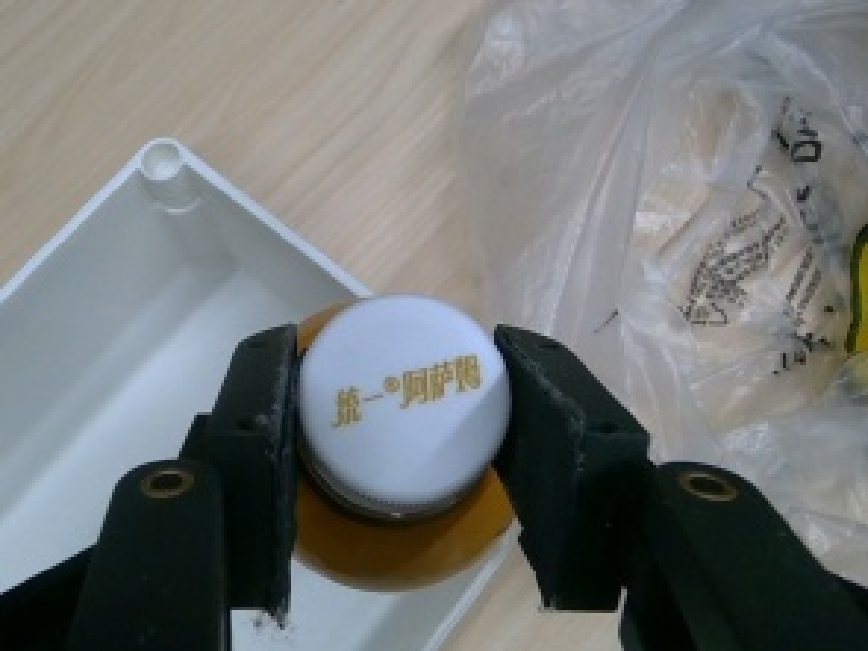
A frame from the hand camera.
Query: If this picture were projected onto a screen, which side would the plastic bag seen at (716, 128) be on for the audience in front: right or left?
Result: right
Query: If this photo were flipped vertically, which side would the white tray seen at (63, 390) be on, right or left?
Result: left
